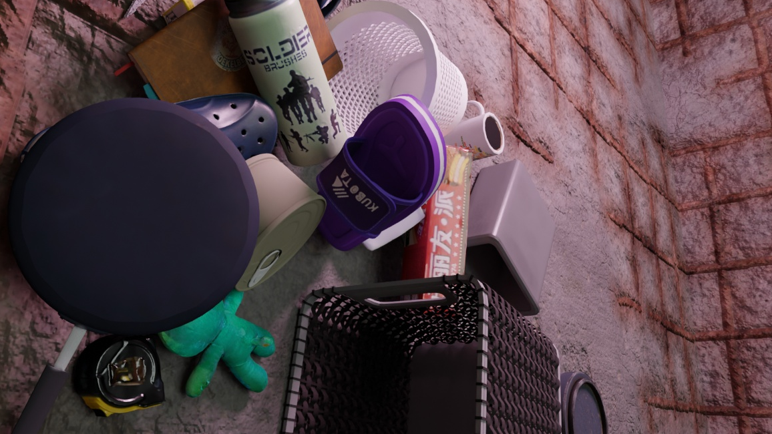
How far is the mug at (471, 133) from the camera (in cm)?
108.6
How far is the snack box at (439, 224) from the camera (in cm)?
87.3
